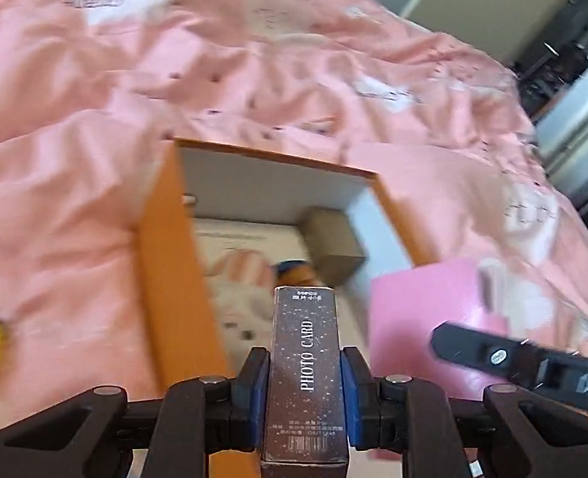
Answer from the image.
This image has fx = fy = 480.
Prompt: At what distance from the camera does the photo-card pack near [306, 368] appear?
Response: 0.4 feet

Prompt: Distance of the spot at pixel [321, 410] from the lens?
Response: 0.4 feet

